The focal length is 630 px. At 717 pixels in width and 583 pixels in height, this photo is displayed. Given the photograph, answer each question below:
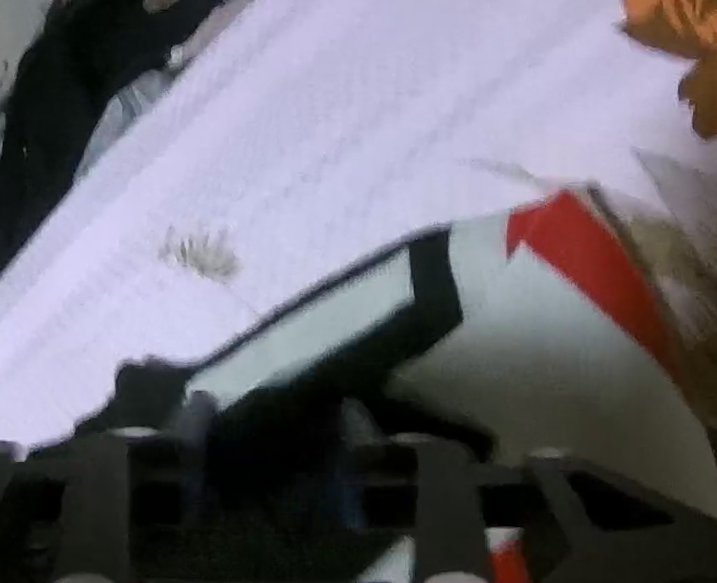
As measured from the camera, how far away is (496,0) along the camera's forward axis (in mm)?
231

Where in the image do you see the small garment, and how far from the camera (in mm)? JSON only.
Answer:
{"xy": [525, 330], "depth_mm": 167}

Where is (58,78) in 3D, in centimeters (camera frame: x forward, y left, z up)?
(99.0, 52.9, 38.3)

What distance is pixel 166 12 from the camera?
1029 mm

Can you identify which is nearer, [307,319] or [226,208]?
[307,319]

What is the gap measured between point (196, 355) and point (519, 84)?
0.562 ft

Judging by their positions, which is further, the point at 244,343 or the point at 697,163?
the point at 244,343

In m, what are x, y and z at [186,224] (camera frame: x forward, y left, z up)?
(0.301, 0.085, 0.033)

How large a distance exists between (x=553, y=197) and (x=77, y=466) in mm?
138

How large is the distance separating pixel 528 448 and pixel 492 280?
0.167 feet

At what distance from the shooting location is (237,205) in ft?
0.93

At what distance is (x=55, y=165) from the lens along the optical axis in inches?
37.49

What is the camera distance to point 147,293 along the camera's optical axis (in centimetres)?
30.1

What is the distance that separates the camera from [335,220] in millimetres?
244

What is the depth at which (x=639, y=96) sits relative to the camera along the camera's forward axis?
0.18m

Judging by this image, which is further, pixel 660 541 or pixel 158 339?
pixel 158 339

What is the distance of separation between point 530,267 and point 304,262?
102 millimetres

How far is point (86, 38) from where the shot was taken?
1.02m
